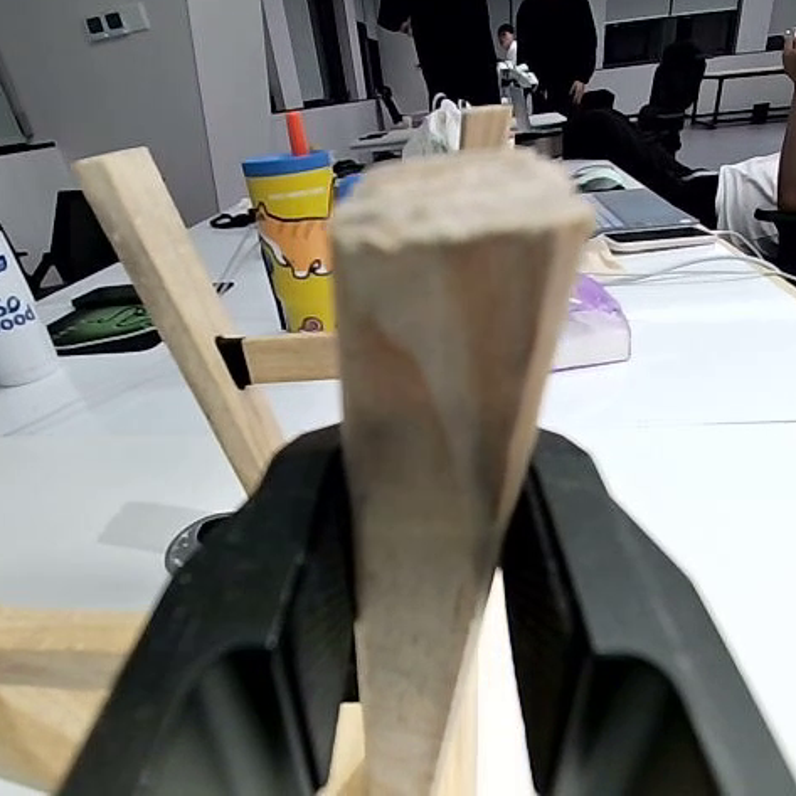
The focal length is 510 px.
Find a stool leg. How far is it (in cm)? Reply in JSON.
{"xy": [431, 325], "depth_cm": 5.8}
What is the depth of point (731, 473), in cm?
34.2
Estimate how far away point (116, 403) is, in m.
0.542
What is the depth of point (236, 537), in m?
0.062
